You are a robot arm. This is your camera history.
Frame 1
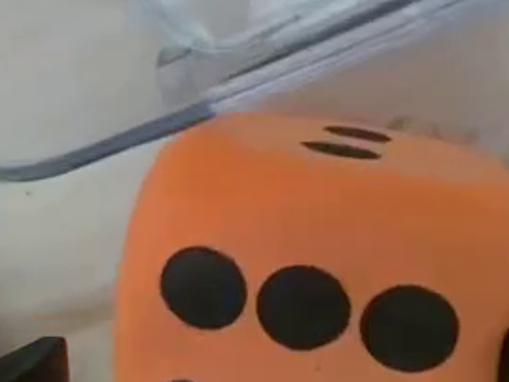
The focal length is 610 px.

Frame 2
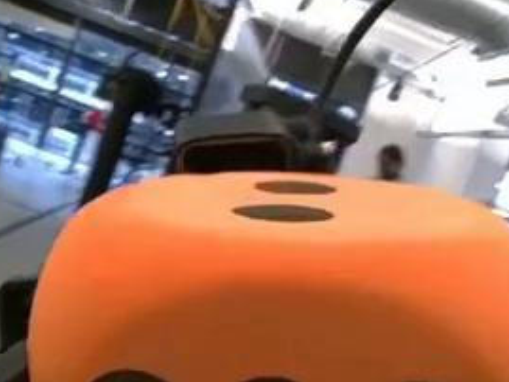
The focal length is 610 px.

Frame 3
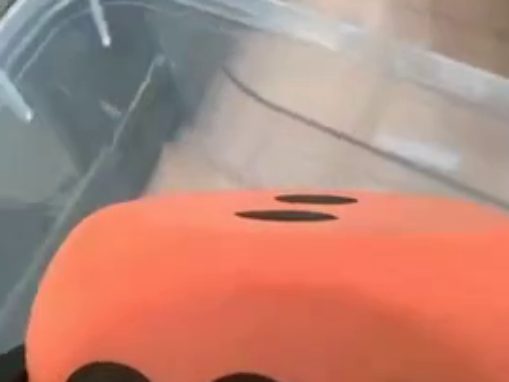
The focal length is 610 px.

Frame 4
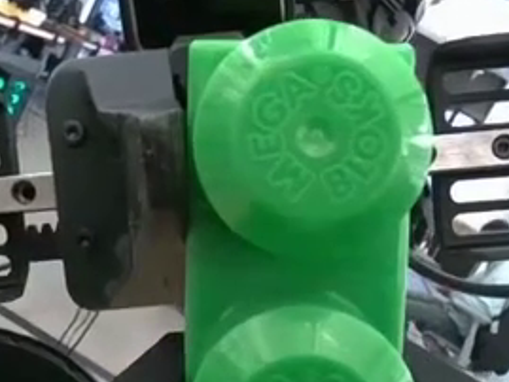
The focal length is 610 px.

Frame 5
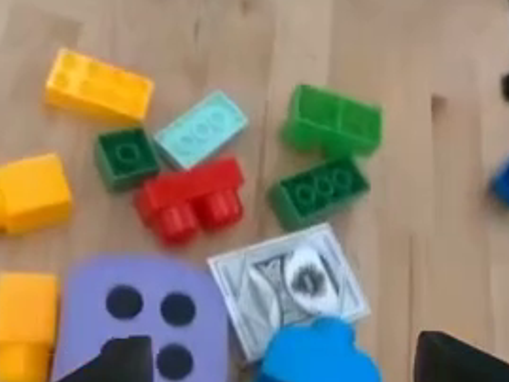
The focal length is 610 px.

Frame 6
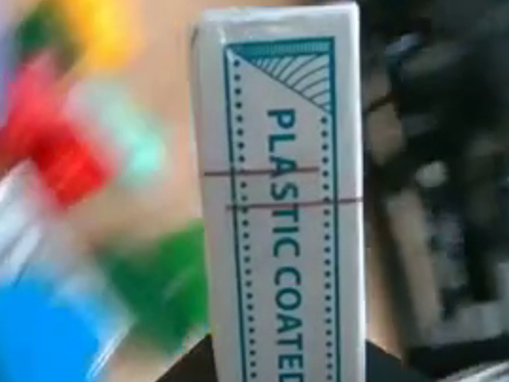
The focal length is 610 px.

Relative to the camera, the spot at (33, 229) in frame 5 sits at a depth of 35.7 centimeters.
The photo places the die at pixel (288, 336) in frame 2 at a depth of 7.6 centimeters.
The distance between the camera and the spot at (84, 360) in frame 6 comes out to 21.8 centimeters.
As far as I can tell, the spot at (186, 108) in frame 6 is 40.9 centimeters from the camera.
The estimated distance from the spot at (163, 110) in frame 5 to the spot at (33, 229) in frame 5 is 12.5 centimeters.
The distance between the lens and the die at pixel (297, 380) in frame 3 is 7.8 centimeters.
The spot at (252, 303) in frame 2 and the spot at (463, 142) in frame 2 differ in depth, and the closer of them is the spot at (252, 303) in frame 2.
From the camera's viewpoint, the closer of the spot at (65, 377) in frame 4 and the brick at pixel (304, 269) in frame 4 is the brick at pixel (304, 269) in frame 4.
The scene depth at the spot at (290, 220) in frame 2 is 8.2 centimeters.
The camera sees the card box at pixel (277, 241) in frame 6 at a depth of 7.3 centimeters.
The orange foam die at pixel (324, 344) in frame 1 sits 10.5 centimeters from the camera.
